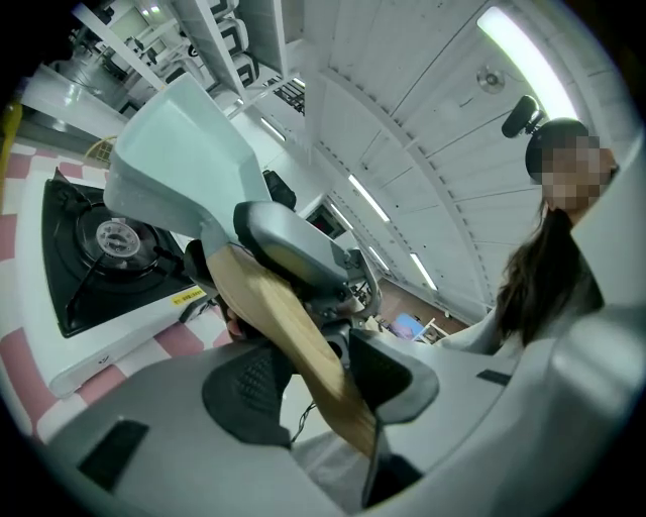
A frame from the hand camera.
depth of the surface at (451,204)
1.74 m
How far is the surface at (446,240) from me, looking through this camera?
2.40 m
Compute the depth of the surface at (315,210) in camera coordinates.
4.86 m
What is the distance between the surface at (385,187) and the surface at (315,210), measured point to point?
2.50 m
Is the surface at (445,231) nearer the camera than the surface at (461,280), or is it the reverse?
the surface at (445,231)
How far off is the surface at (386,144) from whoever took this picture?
1.99 m
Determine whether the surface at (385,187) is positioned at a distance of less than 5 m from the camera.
yes
